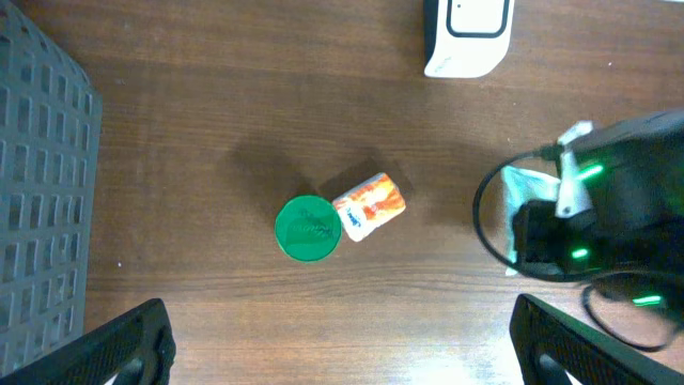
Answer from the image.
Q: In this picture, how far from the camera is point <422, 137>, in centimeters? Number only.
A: 44.8
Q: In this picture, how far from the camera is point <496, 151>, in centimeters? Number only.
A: 46.2
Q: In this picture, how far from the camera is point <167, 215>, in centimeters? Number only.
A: 40.0
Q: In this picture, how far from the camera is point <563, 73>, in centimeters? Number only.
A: 48.1
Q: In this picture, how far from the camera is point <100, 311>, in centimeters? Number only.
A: 38.6
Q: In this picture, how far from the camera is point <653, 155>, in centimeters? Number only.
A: 18.4
